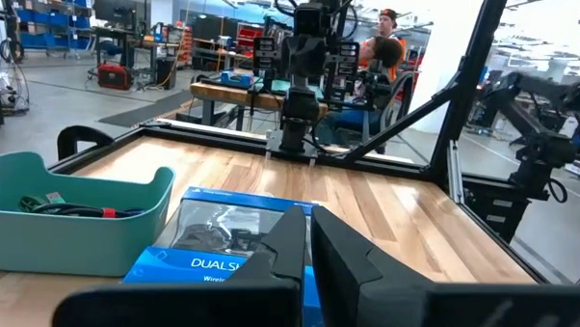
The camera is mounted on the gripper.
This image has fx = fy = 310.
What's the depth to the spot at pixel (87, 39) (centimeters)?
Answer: 506.0 cm
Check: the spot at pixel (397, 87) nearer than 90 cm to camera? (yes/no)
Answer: no
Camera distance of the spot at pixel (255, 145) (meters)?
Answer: 0.767 m
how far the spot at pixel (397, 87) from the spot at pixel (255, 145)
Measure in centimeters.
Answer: 147.0 cm
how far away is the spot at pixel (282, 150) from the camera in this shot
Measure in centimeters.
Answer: 74.2 cm
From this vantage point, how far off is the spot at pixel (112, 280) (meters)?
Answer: 0.314 m
